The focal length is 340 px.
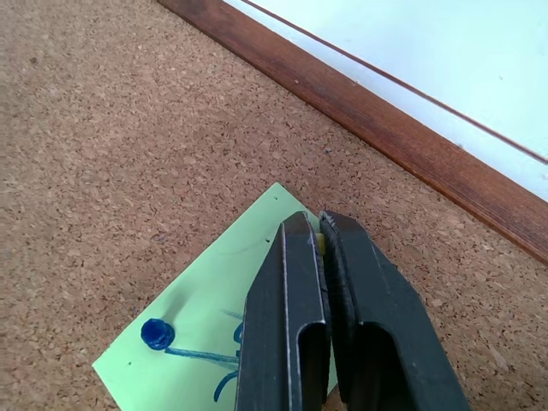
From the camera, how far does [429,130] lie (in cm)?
12.1

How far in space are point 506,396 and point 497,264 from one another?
36 millimetres

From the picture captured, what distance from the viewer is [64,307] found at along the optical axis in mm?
100

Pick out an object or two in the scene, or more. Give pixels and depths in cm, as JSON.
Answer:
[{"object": "green note", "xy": [201, 330], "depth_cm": 9.6}]

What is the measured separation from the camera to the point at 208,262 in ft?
0.340

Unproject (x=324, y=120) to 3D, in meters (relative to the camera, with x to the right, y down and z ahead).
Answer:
(0.021, -0.032, 0.125)

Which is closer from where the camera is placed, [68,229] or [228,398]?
[228,398]

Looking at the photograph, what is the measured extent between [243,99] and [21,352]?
0.354 ft

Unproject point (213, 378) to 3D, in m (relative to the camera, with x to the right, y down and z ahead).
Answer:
(-0.015, 0.047, 0.091)

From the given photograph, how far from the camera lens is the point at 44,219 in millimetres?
111

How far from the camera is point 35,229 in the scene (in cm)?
11.0

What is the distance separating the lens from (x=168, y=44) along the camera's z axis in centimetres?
14.1

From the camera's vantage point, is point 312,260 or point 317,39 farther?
point 317,39

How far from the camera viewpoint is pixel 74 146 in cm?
12.2

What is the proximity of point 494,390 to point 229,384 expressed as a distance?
71 mm

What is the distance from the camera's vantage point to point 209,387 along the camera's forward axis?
0.090 m

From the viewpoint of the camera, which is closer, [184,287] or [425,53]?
[184,287]

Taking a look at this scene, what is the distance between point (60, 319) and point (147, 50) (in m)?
0.108
